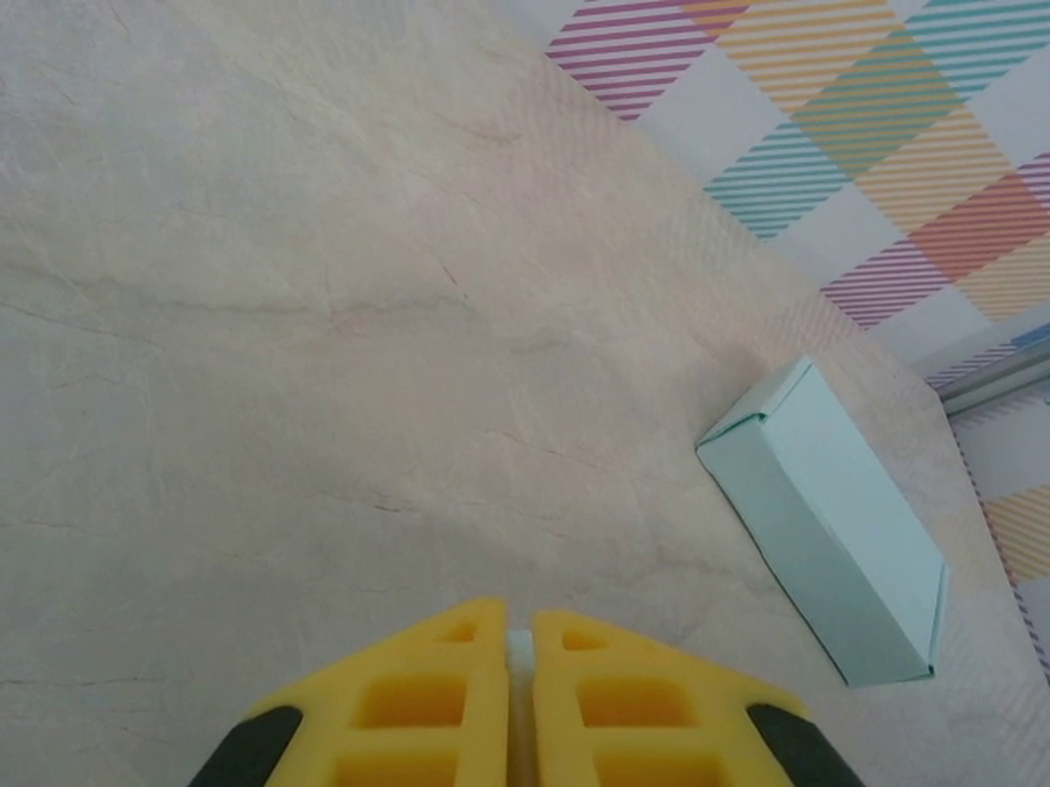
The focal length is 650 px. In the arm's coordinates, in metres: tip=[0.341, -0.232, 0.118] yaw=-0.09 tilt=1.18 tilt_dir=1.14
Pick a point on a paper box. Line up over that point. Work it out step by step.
Paper box: at (837, 532)
Spot straight below the gripper: (252, 722)
Offset right in the picture: about 0.250 m
Offset up in the picture: about 0.099 m
Picture right, in the arm's axes = (cos(yaw), sin(yaw)) = (cos(-0.09), sin(-0.09)) = (0.996, -0.090)
Picture up, in the arm's axes = (-sin(yaw), cos(yaw)) = (0.090, 0.996)
Move = offset right * picture right + offset up * picture up = 0.250 * (0.996, -0.090) + 0.099 * (0.090, 0.996) = (0.258, 0.076) m
Goal = tip + move = (0.341, -0.232) + (0.258, 0.076) = (0.599, -0.156) m
Length of the move = sqrt(0.258^2 + 0.076^2) = 0.269 m
Lined up before moving (within 0.02 m)? 0.269 >= 0.02, so no
